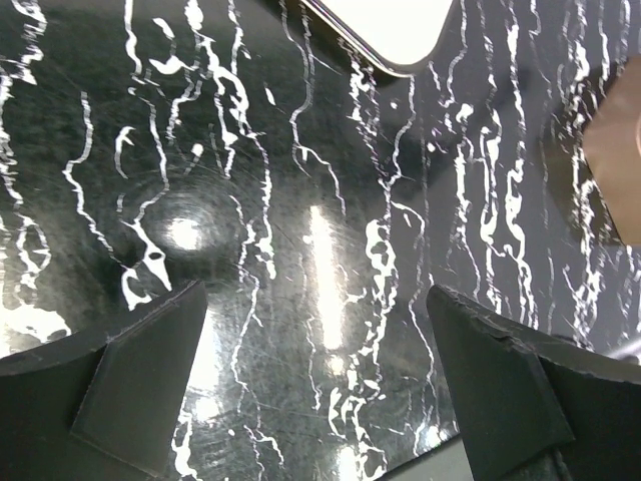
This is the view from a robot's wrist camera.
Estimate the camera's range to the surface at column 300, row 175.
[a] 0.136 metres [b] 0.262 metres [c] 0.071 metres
[b] 0.262 metres
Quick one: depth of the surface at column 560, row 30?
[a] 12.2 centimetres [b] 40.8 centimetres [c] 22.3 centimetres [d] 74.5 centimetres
[b] 40.8 centimetres
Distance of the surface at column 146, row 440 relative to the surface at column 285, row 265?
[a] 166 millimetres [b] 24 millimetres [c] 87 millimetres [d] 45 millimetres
[a] 166 millimetres
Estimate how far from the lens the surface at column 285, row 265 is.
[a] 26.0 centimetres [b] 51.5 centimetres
[a] 26.0 centimetres
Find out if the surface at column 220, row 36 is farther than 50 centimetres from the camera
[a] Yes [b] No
[b] No
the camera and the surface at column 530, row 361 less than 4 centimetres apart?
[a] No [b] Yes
[a] No
